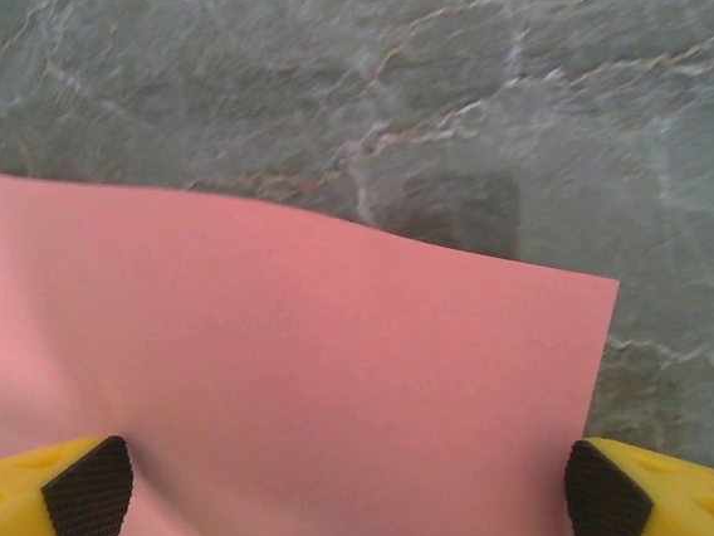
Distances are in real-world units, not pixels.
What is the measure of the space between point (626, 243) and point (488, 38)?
4.5 cm

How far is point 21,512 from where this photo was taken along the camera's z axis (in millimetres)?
64

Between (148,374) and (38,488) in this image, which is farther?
(148,374)

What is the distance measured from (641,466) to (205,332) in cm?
8.3

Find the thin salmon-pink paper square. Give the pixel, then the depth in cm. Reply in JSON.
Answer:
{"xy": [289, 356], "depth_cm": 10.1}

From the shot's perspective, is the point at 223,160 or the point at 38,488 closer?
the point at 38,488

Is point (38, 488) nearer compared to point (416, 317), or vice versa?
point (38, 488)

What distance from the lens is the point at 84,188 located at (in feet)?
0.348

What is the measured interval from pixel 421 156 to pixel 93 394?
0.088 m

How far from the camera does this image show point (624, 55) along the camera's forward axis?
88mm

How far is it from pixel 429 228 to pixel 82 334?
0.261ft

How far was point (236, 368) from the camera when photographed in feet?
0.336

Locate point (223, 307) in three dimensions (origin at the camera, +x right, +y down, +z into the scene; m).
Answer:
(-0.028, 0.008, 0.102)

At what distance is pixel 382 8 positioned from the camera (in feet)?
0.308

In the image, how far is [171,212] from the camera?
0.103 meters

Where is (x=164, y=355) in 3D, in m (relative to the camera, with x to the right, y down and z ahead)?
(-0.042, 0.019, 0.105)

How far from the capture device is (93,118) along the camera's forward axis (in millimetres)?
105

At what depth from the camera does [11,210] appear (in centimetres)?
10.9
